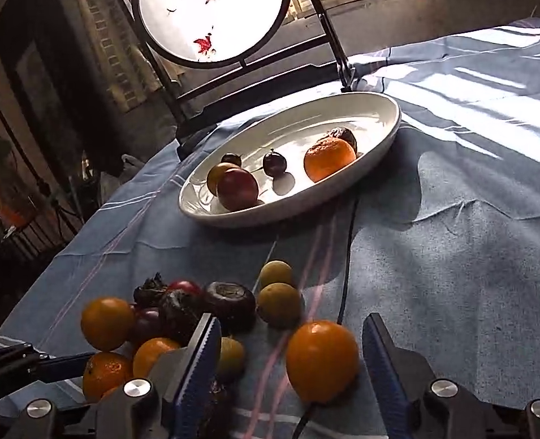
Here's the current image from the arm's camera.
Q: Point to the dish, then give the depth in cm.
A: (291, 120), 47 centimetres
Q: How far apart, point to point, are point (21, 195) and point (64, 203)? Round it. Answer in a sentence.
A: The 3D distance between point (21, 195) and point (64, 203) comes to 63 centimetres.
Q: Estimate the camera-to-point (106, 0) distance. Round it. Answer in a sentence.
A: Point (106, 0) is at a depth of 117 centimetres.
